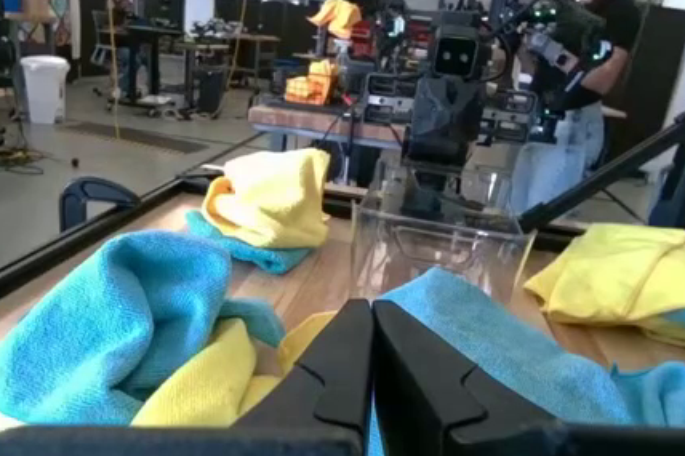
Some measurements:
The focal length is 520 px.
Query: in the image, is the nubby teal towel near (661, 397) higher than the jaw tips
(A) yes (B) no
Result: B
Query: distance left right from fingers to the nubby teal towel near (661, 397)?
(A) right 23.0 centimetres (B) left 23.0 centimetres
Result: A
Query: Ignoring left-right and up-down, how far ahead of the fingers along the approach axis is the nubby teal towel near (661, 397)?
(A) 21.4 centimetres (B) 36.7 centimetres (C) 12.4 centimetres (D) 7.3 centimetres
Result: A
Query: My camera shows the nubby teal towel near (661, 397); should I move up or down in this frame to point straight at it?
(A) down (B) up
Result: A
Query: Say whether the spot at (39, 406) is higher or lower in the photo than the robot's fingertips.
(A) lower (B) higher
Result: A
